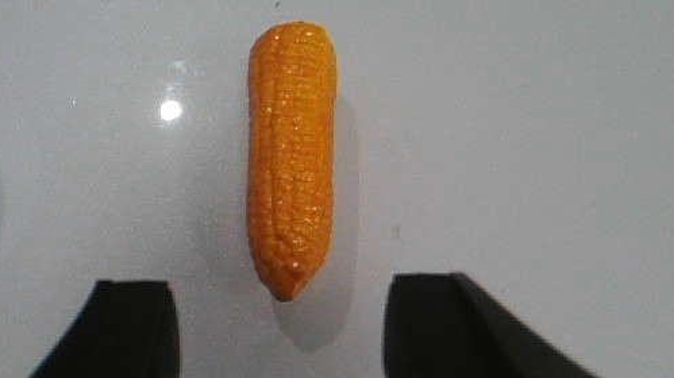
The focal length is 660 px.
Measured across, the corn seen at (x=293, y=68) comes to 0.037 m.
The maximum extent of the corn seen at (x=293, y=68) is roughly 0.132 m.
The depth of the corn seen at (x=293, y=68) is 0.312 m.
